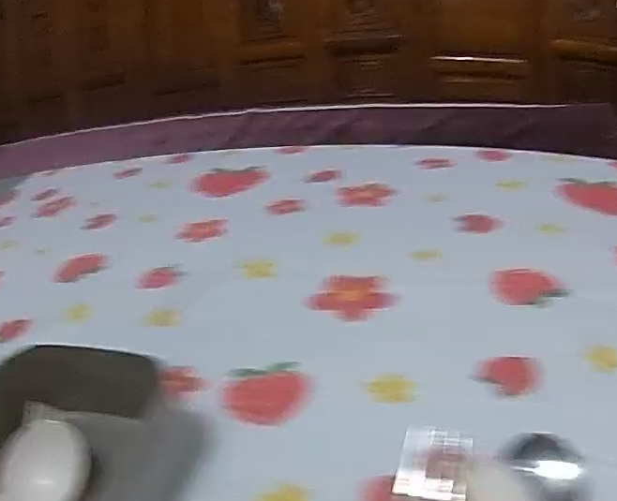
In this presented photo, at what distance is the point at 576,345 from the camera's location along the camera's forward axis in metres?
0.331

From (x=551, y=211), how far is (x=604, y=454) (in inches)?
10.95

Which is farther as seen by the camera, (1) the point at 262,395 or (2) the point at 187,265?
(2) the point at 187,265

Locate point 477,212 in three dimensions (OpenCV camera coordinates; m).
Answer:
(0.148, -0.038, 0.496)

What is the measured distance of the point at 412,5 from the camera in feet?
3.895

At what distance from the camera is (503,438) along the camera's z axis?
0.275 meters

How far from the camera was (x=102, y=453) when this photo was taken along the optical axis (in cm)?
29.6

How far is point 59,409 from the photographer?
326mm

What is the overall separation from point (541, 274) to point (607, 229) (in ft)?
0.347

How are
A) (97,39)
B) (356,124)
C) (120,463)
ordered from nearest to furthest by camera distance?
1. (120,463)
2. (356,124)
3. (97,39)

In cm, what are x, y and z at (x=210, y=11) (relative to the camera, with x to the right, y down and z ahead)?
(-22.6, -60.2, 133.3)

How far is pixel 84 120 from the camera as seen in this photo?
1.526 meters

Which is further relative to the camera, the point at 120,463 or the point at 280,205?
the point at 280,205

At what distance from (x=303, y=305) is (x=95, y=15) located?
4.502 ft

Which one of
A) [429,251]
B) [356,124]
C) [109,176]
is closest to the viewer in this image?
[429,251]

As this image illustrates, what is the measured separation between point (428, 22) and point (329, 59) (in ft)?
0.781

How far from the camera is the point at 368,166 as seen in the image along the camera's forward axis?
24.24 inches

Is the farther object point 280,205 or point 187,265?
point 280,205

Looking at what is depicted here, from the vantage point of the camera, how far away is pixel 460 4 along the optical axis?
1151mm

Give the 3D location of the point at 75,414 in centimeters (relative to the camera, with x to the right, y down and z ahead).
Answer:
(-14.4, 9.7, 32.6)

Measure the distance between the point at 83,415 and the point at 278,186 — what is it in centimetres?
33.4

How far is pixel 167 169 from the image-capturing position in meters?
0.707

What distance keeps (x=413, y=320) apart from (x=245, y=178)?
1.040 ft
